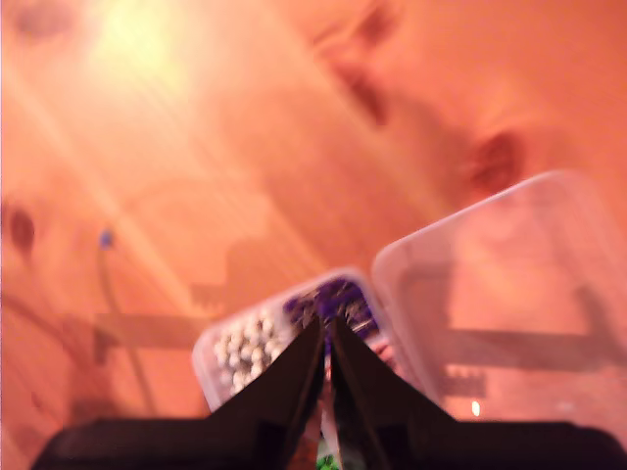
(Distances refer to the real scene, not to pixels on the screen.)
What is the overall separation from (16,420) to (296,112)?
165mm

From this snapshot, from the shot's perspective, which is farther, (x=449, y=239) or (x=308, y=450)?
(x=449, y=239)

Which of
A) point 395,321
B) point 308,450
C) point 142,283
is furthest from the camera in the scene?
point 142,283

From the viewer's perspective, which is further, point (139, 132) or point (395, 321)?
point (139, 132)

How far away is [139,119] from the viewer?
0.574ft

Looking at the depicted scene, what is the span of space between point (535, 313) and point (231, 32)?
5.97 inches

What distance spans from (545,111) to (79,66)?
178 mm

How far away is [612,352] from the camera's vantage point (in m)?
0.15

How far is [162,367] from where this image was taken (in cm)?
17.0

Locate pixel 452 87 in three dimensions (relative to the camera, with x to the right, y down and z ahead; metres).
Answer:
(0.047, -0.054, 0.160)

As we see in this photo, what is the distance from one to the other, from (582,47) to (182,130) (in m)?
0.15

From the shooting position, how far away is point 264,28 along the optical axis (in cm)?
16.9

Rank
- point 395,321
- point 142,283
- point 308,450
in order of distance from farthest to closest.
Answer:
point 142,283
point 395,321
point 308,450

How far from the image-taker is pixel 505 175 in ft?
0.51

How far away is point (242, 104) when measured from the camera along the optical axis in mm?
170

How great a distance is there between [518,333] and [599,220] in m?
0.05

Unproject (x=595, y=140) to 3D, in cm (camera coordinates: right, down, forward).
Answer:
(9.4, -3.3, 15.3)

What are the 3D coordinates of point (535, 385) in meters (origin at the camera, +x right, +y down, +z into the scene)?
(0.074, 0.051, 0.153)

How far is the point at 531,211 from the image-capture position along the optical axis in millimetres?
155

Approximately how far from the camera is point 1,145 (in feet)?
0.60

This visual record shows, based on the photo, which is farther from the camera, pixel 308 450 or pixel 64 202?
pixel 64 202

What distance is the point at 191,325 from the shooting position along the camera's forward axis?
16.9 centimetres

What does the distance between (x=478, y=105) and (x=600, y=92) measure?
1.59 inches
